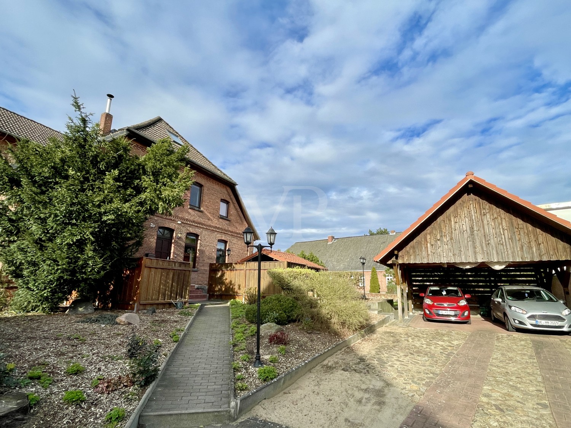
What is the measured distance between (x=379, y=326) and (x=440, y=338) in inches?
101

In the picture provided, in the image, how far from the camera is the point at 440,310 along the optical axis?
12.1 m

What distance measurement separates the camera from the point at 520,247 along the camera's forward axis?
10.9 metres

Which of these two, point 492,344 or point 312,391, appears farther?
point 492,344

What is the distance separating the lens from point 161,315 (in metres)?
10.3

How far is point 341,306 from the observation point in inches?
384

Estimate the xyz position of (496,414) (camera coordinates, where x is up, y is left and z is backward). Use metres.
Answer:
(-3.17, -3.35, -4.52)

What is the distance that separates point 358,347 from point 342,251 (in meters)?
31.7

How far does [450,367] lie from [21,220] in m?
13.1

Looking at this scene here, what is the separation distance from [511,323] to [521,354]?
321 cm

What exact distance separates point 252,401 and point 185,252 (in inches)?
485

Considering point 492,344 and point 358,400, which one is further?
point 492,344

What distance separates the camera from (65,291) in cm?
924

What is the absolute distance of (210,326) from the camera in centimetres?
970

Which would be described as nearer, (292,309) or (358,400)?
(358,400)

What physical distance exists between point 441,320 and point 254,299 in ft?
27.2

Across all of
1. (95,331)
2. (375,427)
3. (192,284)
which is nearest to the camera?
(375,427)

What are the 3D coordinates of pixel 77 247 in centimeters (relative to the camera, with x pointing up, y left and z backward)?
(-108, 661, -909)

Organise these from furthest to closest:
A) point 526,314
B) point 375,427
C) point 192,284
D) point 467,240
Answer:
point 192,284 > point 467,240 > point 526,314 > point 375,427

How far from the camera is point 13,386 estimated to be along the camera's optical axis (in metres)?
4.10

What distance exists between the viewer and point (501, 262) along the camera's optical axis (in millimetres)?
11070

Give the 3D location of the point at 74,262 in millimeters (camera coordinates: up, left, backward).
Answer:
(-1538, 6664, -9008)

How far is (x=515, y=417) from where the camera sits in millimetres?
4414
